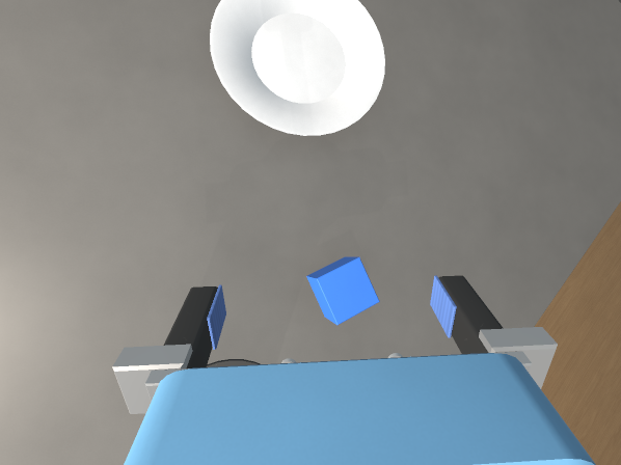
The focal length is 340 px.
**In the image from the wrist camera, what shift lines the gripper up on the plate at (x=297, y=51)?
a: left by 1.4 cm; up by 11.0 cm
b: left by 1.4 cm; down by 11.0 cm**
a: left by 1.4 cm; up by 11.0 cm

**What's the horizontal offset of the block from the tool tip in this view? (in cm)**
Right by 1.5 cm.

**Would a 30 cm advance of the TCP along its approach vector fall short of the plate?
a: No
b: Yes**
a: No

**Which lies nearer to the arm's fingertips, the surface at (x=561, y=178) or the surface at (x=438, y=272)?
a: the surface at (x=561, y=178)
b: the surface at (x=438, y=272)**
b: the surface at (x=438, y=272)

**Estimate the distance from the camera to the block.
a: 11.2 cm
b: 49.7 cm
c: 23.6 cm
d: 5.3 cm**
c: 23.6 cm

